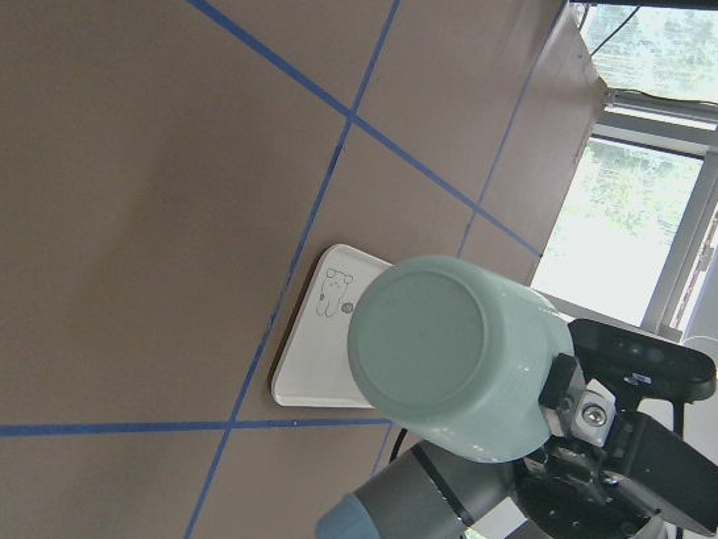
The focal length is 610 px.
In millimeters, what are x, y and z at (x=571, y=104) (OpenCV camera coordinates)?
(429, -333, 1228)

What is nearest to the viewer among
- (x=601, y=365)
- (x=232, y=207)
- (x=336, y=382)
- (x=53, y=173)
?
(x=601, y=365)

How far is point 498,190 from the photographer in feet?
3.610

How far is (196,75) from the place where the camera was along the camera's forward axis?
554 mm

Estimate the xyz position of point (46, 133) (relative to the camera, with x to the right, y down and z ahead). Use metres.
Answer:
(-0.239, -0.104, 0.471)

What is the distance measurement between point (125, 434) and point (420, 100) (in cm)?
54.9

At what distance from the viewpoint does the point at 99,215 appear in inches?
20.71

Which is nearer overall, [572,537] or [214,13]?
[572,537]

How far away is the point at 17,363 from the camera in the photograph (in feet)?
1.683

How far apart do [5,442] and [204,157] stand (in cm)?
30.5

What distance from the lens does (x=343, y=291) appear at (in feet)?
2.726

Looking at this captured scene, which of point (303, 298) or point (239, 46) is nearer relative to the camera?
point (239, 46)

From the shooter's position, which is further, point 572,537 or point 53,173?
point 53,173

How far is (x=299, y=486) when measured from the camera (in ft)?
2.984

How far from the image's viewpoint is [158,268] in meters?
0.590

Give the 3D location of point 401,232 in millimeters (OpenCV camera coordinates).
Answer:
(62, -54, 900)

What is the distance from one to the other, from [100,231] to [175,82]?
0.478 feet

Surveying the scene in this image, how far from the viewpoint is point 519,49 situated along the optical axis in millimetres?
991

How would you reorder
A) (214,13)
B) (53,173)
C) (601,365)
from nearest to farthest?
(601,365) < (53,173) < (214,13)

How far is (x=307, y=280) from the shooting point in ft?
2.523

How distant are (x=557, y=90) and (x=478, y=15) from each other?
1.181 feet

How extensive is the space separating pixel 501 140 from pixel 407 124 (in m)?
0.287

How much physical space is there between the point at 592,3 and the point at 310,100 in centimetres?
76.8
